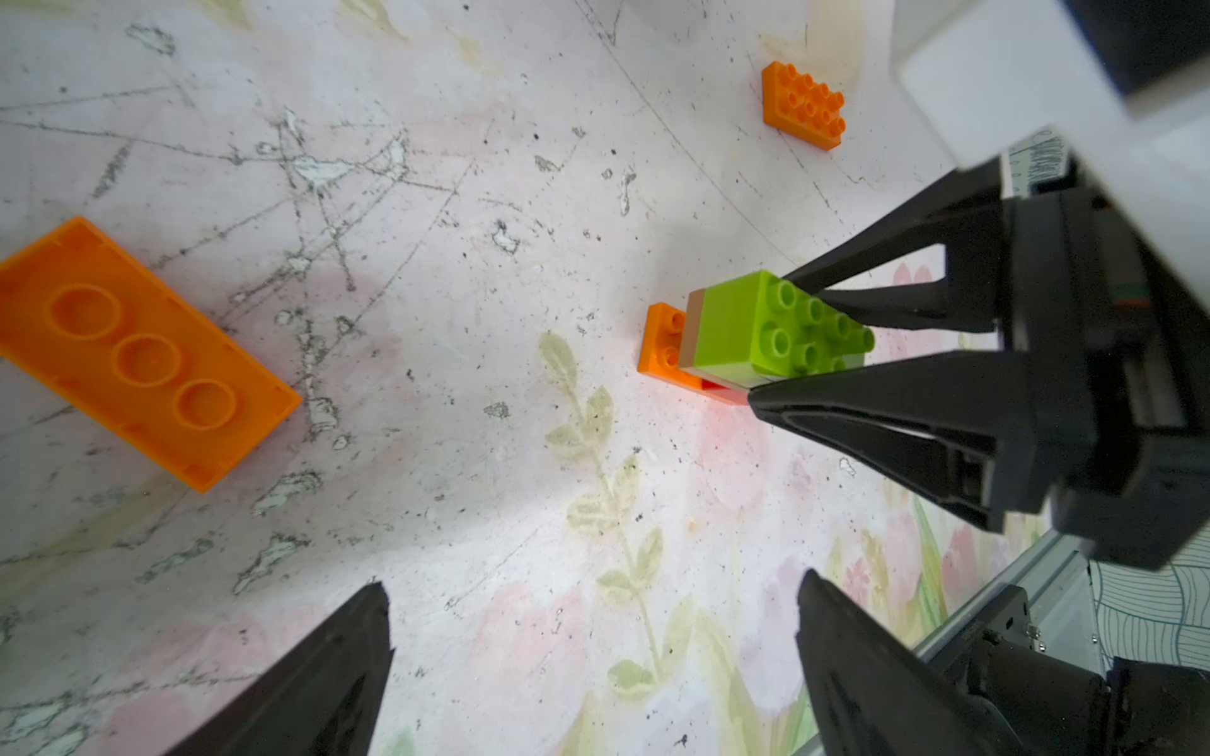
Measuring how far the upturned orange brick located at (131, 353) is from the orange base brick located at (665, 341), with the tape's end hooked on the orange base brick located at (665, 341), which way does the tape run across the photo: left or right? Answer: Left
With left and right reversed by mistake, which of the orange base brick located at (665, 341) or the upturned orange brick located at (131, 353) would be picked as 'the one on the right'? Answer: The upturned orange brick
